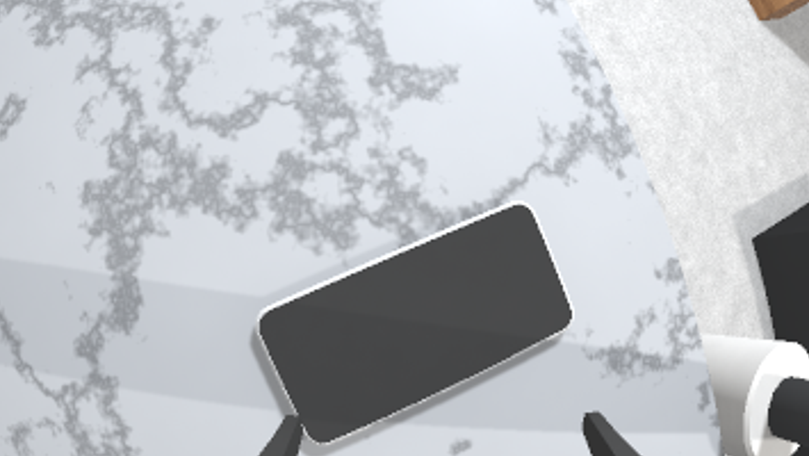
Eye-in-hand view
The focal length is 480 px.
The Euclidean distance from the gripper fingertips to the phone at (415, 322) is ten centimetres.
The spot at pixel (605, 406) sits sixteen centimetres from the gripper's fingertips.
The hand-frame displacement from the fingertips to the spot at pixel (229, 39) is ten centimetres to the left, twelve centimetres up and fifteen centimetres forward.
